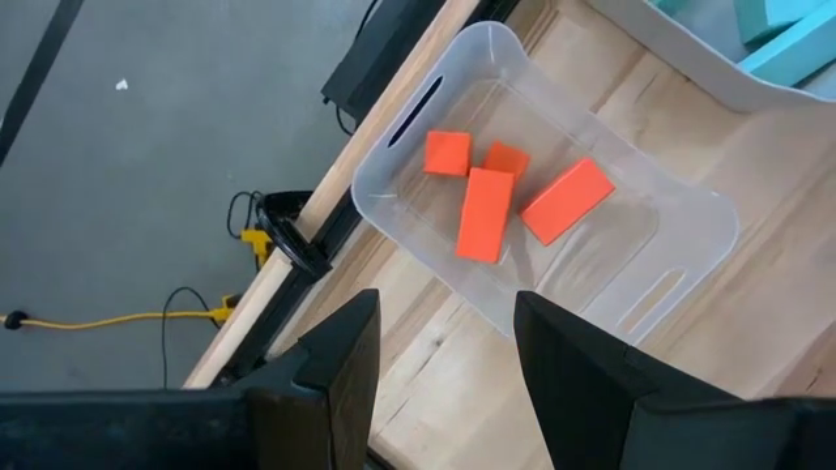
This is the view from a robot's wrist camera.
**Which way could the red-orange block at pixel <581, 187> slide in the image and risk hitting the light blue block at pixel <800, 51>, left or right?
a) right b) left**
a) right

**Suppose the picture is rotated 270 degrees counterclockwise. Is the light blue block at pixel <800, 51> then in the top or bottom half?
a) bottom b) top**
a) bottom

